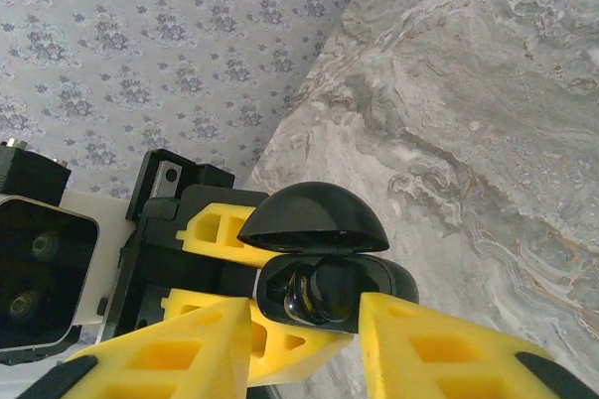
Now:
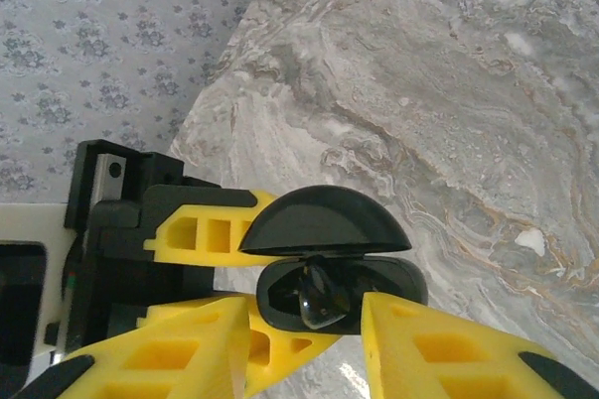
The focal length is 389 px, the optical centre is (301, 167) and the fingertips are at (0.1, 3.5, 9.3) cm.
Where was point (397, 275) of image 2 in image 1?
[378, 273]
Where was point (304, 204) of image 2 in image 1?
[294, 197]
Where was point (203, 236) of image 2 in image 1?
[223, 231]
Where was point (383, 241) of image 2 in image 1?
[350, 230]
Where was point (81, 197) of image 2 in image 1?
[141, 194]
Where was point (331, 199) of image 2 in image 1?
[319, 192]
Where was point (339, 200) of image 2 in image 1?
[323, 194]
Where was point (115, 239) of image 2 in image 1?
[156, 229]
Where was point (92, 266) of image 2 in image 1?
[137, 250]
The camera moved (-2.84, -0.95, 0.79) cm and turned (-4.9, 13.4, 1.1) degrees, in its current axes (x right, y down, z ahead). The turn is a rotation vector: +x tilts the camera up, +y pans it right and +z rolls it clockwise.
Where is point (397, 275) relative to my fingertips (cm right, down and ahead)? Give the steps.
Same point in image 1: (378, 273)
Lens distortion: small
Without the rotation = (378, 273) rotated by (4.9, -13.4, -1.1) degrees = (287, 236)
Disparity in x = 287 - 397 = -110 px
Pixels from centre = 287 - 301 = -14 px
Depth = (focal length * move right - pixels from centre * move ahead) / disparity = (389 * (-2.84) - (-14) * 0.79) / (-110) = (-1104.76 - (-11.06)) / (-110) = -1093.7 / (-110) = 9.9 cm
Right of the camera = (x - centre x) * depth / focal length = (397 - 301) * 9.9 / 389 = 2.4 cm
Down from the camera = (y - centre y) * depth / focal length = (275 - 167) * 9.9 / 389 = 2.7 cm
From the fingertips = (right, down, depth) - fingertips = (2.4, 2.7, 9.9) - (0.1, 3.5, 9.3) = (2.3, -0.8, 0.6) cm
Would closing now pinch that exact spot? maybe
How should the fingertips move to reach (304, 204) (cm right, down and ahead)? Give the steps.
Same point in image 1: (294, 197)
Lens distortion: small
Without the rotation = (294, 197) rotated by (4.9, -13.4, -1.1) degrees = (201, 165)
Disparity in x = 201 - 304 = -103 px
Pixels from centre = 201 - 301 = -100 px
Depth = (focal length * move right - pixels from centre * move ahead) / disparity = (389 * (-2.84) - (-100) * 0.79) / (-103) = (-1104.76 - (-79)) / (-103) = -1025.76 / (-103) = 10.0 cm
Right of the camera = (x - centre x) * depth / focal length = (304 - 301) * 10.0 / 389 = 0.1 cm
Down from the camera = (y - centre y) * depth / focal length = (204 - 167) * 10.0 / 389 = 1.0 cm
From the fingertips = (right, down, depth) - fingertips = (0.1, 1.0, 10.0) - (0.1, 3.5, 9.3) = (0.0, -2.5, 0.7) cm
Would closing now pinch that exact spot? no
